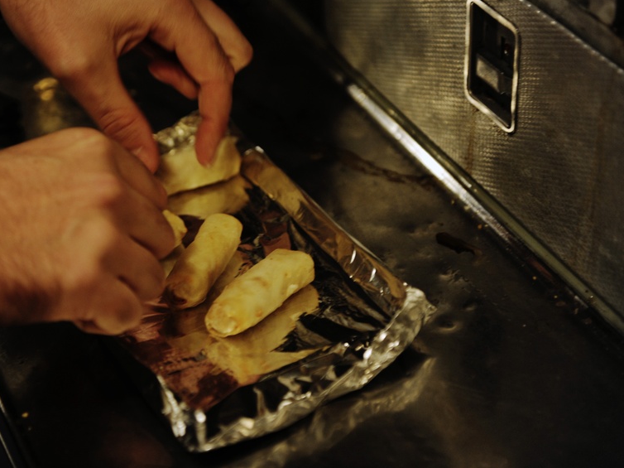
Input: Please check if the egg roll seen at (259, 291)'s width goes beyond 10 mm. Format: JSON
Output: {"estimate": true}
